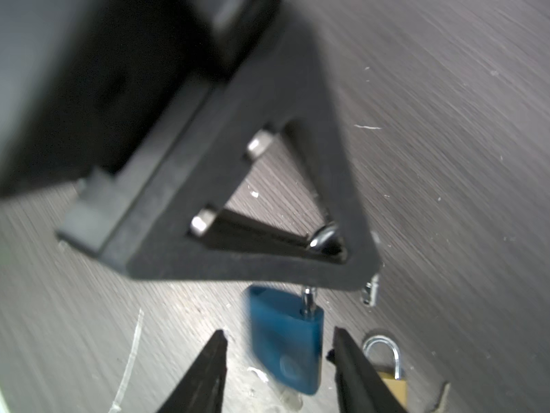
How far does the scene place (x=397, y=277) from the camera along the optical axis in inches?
7.16

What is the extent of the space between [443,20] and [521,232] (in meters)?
0.196

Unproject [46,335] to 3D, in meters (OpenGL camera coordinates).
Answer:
(-0.198, -0.104, -0.204)

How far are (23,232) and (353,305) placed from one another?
308mm

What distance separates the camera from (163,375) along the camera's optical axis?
0.187m

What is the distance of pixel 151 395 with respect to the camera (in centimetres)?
18.5

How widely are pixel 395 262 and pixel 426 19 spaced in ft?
0.727

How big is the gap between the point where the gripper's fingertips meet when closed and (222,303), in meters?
0.111

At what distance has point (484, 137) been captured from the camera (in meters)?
0.196

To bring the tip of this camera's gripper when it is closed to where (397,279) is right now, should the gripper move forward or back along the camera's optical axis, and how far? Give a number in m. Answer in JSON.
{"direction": "forward", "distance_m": 0.088}

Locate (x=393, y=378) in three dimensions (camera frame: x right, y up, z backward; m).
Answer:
(0.086, -0.116, -0.163)

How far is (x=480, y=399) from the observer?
0.529ft

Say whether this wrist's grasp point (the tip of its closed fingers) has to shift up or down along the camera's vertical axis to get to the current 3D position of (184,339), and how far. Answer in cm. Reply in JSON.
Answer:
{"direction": "down", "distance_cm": 5.1}

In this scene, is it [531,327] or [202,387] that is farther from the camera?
[531,327]

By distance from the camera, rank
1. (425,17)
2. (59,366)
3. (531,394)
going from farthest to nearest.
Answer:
(425,17) > (59,366) > (531,394)

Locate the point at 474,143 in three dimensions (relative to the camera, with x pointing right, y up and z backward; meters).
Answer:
(0.173, 0.051, -0.196)

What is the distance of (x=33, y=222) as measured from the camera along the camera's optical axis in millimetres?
226

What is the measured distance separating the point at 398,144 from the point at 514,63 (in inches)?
5.05

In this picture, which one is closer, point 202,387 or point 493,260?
point 202,387

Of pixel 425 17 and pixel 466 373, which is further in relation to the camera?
pixel 425 17

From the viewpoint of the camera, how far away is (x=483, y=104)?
7.92 inches

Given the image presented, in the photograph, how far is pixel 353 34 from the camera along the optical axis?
0.746 feet

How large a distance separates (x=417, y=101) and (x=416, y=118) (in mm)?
16

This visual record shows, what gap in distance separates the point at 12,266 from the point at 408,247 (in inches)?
13.92

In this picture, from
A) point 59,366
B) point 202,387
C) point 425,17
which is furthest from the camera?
point 425,17

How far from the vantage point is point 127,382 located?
18.9 centimetres

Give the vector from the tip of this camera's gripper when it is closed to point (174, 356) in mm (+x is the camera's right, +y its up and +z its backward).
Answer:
(-83, -62, -95)
